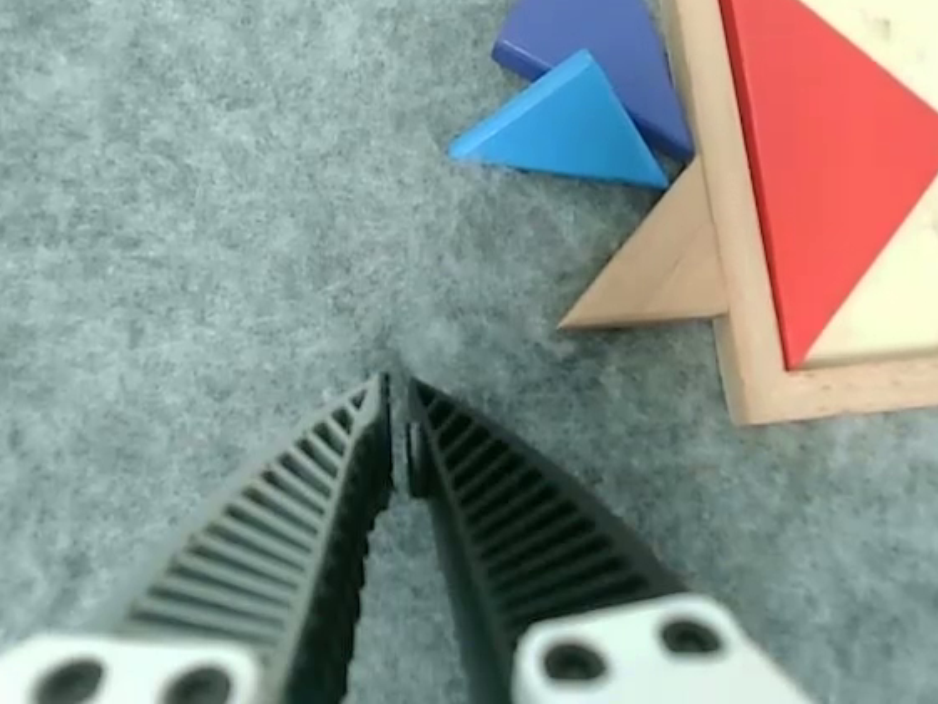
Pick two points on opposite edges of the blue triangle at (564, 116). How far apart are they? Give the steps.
Real size ~ 2.4 cm
Opposite edges: (556, 173), (573, 53)
Size in the image = sqrt((573 - 556)**2 + (173 - 53)**2) = 121 px
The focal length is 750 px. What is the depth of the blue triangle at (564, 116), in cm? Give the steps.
Distance from the camera = focal length * real size / size in the image = 750 * 2.4 / 121 = 14.9 cm
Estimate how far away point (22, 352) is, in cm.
14.1
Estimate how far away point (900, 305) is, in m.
0.158
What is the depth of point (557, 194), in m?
0.157
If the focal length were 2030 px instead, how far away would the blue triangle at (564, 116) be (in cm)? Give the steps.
Distance from the camera = focal length * real size / size in the image = 2030 * 2.4 / 121 = 40.3 cm
